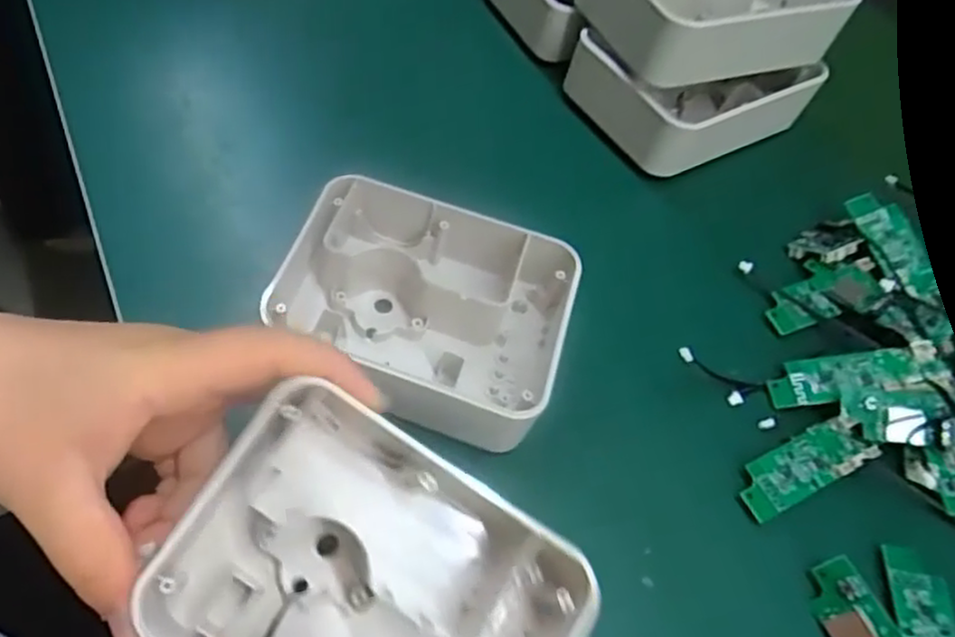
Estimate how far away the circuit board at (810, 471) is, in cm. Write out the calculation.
Endpoints: (750, 516), (876, 445)
True span ≈ 6.4 cm
Span in pixels = √((876 - 750)² + (516 - 445)²) = 145 px
Focal length ≈ 710 px
Depth = focal length · true span / span in pixels = 710 · 6.4 / 145 = 31.3 cm
